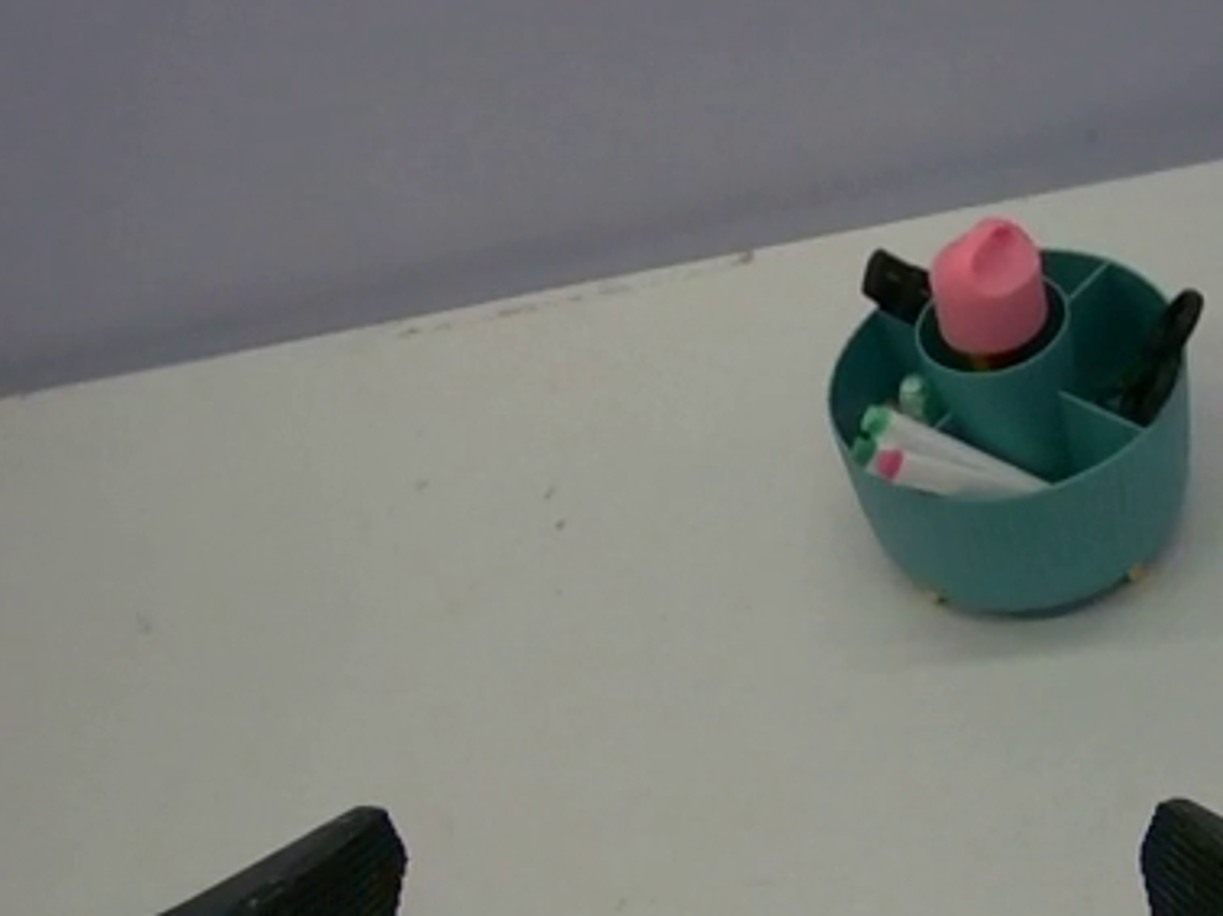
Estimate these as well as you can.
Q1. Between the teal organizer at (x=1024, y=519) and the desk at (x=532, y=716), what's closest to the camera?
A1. The closer one is the teal organizer.

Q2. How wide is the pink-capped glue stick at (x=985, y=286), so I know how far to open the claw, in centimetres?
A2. About 4.1 cm across.

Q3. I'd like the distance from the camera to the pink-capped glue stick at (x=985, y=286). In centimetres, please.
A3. Depth: 47.6 cm.

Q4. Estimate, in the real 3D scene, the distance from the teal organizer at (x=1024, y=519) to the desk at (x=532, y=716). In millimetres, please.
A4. Straight line: 259 mm.

